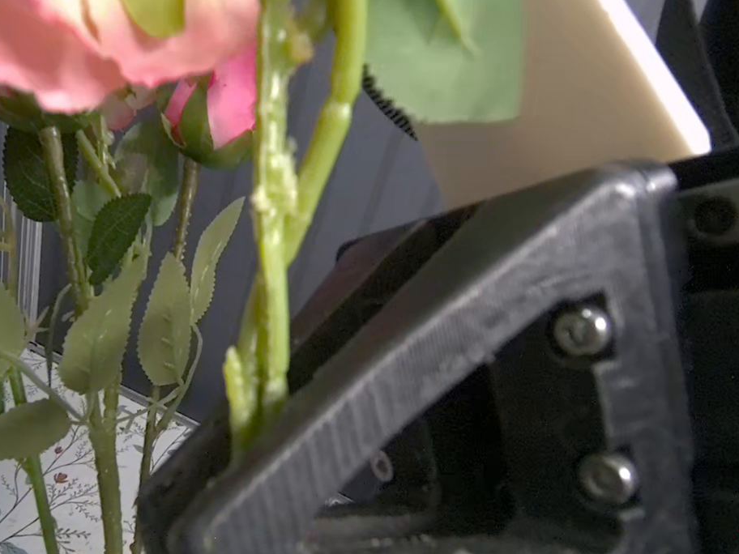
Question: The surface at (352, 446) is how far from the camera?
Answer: 6.8 centimetres

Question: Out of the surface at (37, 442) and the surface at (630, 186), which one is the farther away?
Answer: the surface at (37, 442)

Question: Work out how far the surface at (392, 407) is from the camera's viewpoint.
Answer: 7.1 centimetres

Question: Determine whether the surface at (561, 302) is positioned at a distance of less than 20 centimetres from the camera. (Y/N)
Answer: Y

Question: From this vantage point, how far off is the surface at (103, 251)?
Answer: 19.3 centimetres

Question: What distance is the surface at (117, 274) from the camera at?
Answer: 20.0 centimetres

